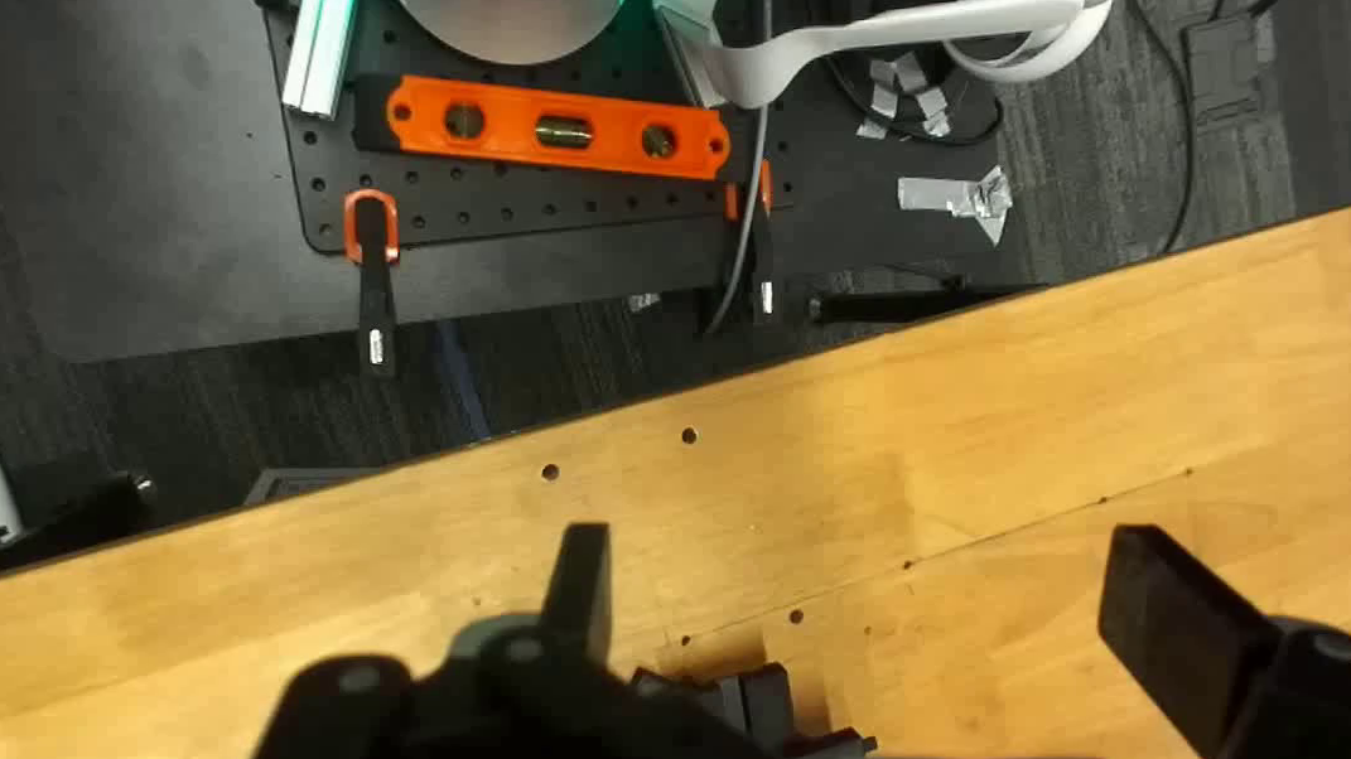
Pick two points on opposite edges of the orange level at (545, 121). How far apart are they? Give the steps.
True span ~ 4.1 cm
Opposite edges: (541, 165), (548, 91)
Apparent span = sqrt((548 - 541)**2 + (165 - 91)**2) = 74 px
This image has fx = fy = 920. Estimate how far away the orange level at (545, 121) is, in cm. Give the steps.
Depth = focal length * true span / apparent span = 920 * 4.1 / 74 = 51.0 cm
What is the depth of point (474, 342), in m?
1.308
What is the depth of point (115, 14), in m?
0.481
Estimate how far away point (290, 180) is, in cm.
51.3
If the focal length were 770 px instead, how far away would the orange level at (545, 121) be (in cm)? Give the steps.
Depth = focal length * true span / apparent span = 770 * 4.1 / 74 = 42.7 cm
